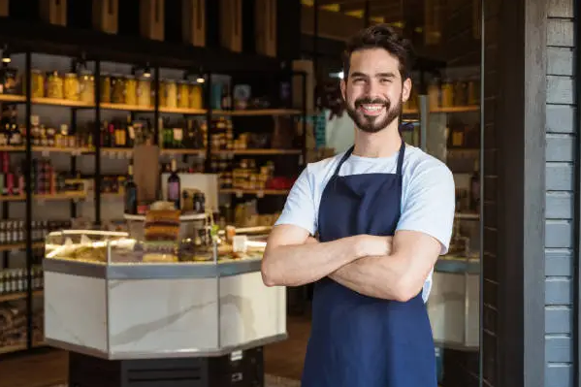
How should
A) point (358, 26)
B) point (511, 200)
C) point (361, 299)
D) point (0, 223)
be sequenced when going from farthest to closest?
point (358, 26) > point (0, 223) > point (511, 200) > point (361, 299)

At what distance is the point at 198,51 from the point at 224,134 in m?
1.07

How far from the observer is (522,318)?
3098 mm

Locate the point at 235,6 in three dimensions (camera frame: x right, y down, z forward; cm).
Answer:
(-59, -200, 924)

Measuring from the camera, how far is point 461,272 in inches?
138

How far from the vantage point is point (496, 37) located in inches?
127

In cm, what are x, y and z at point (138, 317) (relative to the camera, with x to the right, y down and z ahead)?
(-90, 74, 513)

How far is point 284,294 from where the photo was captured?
5.67 metres

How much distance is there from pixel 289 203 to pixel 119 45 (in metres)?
5.87

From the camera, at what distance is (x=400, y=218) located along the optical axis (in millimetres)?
2306

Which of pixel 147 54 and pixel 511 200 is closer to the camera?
pixel 511 200

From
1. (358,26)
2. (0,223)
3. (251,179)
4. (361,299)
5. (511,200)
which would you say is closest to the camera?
(361,299)

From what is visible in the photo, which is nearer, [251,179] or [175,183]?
[175,183]

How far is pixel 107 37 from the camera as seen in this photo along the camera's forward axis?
7.86 m

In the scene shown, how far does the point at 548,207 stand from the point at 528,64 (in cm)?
52

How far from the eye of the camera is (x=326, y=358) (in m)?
2.38

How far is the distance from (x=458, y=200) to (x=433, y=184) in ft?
3.82

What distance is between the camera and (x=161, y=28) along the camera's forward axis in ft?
27.5

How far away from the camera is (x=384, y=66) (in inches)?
91.3

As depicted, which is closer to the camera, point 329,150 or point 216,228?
point 216,228

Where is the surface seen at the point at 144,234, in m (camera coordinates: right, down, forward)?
(-0.89, 0.25, 5.24)

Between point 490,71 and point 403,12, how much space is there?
0.88m

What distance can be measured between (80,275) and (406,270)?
347cm
